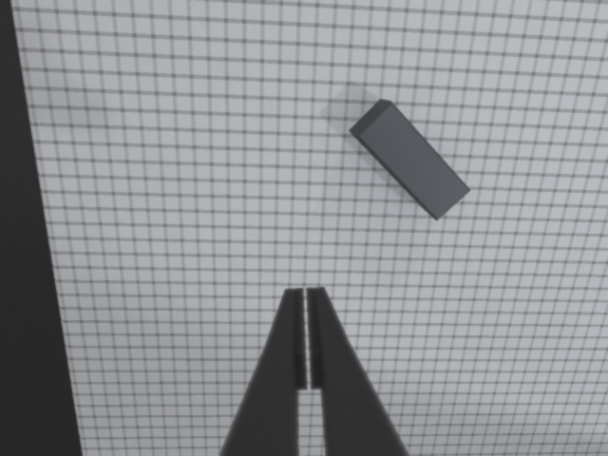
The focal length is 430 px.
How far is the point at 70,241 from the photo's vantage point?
24.3 centimetres

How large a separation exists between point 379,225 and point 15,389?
1.38 meters

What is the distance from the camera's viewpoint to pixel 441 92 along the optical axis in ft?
0.75

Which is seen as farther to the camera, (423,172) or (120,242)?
(120,242)

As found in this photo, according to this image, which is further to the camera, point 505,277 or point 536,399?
point 536,399

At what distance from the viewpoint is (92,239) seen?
0.798ft

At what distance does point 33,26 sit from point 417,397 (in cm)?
30.8

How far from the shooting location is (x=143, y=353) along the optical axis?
0.27 meters

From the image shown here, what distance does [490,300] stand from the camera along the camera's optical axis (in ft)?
0.89

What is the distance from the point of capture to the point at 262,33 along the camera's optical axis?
0.701 ft

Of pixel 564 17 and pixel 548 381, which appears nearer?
pixel 564 17

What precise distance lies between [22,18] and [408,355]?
283mm

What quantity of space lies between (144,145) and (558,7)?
223 millimetres

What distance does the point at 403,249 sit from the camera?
0.26 m

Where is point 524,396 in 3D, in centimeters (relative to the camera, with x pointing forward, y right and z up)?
(29.6, 15.2, -11.6)

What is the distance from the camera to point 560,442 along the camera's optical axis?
12.27 inches

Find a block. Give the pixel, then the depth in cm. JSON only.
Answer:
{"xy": [409, 159], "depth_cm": 21.3}

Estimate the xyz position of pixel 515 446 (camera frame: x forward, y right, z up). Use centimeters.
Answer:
(31.1, 15.2, -15.7)
